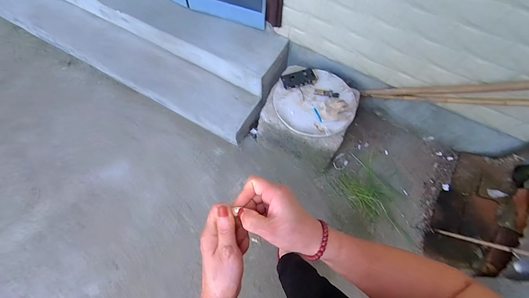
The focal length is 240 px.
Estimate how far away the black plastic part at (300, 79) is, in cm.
132.0
